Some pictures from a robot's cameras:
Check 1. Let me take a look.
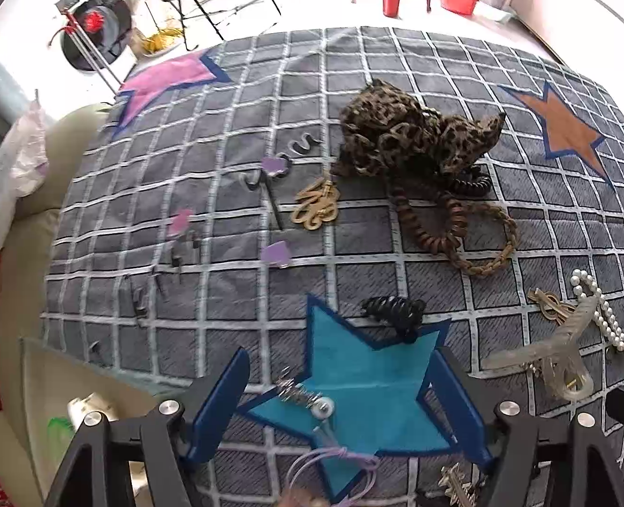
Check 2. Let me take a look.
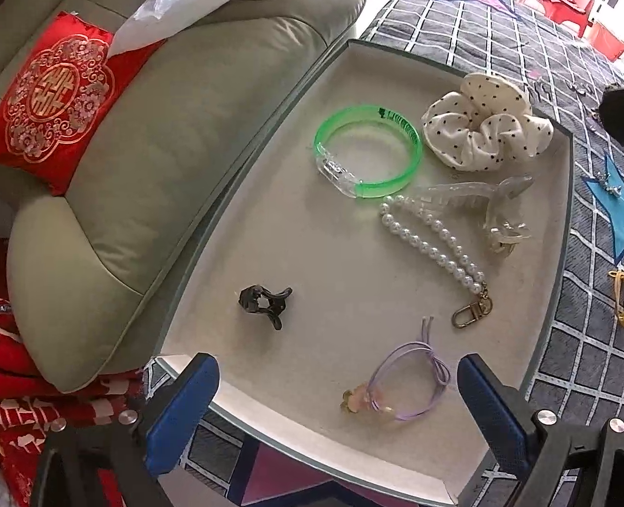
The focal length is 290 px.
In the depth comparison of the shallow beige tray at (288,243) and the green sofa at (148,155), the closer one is the shallow beige tray.
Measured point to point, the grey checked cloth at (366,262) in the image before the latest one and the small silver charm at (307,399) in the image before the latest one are 9.2 centimetres apart.
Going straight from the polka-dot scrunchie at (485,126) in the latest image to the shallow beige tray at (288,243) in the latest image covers 16.4 centimetres.
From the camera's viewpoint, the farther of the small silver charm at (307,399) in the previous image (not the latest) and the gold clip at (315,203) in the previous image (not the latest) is the gold clip.
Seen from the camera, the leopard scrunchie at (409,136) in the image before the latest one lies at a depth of 16.2 centimetres.
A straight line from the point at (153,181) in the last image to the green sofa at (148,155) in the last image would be 4.9 centimetres long.
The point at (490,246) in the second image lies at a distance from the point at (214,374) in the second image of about 17.0 centimetres.
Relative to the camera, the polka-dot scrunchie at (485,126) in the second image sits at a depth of 16.6 centimetres.
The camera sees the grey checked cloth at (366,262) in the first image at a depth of 17.8 centimetres.
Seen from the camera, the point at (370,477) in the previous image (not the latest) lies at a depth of 13.3 centimetres.
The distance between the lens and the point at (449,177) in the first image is 16.6 centimetres.
